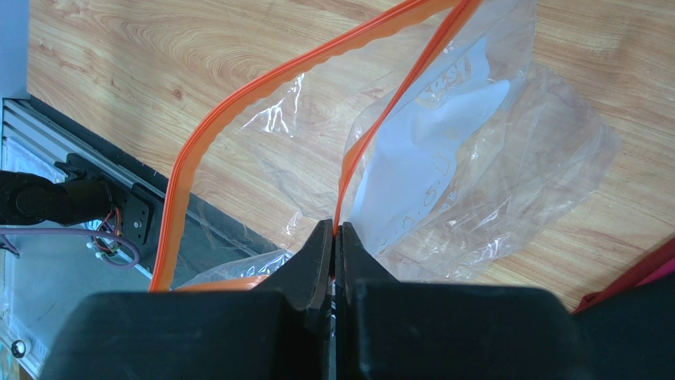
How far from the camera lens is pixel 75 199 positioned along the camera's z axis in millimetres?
453

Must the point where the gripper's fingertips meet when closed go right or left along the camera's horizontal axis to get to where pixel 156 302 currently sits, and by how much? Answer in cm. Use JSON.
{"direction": "left", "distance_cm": 1.7}

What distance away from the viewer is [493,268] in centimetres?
30.6

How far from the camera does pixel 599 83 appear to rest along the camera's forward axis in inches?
9.89

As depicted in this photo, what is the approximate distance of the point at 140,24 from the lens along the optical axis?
1.445 ft

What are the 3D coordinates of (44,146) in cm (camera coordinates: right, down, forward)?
(-50.1, -7.4, 58.3)

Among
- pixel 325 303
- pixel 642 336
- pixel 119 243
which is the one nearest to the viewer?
pixel 325 303

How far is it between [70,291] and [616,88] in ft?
2.745

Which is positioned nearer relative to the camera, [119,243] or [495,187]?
[495,187]

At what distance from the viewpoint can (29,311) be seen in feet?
2.323

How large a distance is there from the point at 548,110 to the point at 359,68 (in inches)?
6.53

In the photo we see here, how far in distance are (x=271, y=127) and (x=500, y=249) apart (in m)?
0.263

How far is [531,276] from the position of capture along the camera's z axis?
0.964 feet

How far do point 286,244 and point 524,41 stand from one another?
306mm

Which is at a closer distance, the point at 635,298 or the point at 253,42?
the point at 635,298

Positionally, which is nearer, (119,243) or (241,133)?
(241,133)

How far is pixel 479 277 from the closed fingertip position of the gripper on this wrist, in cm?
22.2

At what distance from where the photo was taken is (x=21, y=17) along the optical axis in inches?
21.60

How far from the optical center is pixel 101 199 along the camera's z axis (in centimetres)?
48.8

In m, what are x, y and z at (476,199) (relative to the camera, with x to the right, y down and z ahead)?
(0.126, 0.010, 0.297)

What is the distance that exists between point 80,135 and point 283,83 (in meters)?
0.397

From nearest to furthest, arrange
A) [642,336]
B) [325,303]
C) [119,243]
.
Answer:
[325,303]
[642,336]
[119,243]

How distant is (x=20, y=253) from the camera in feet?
2.242

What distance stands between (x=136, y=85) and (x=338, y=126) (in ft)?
1.016

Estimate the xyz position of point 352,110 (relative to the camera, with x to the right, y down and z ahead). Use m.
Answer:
(0.019, -0.078, 0.338)

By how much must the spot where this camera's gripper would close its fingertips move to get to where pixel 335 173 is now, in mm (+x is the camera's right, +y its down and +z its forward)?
(3, -33, 208)

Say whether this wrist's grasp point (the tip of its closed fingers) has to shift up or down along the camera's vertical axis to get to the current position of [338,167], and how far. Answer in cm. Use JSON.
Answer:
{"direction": "up", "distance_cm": 4.0}
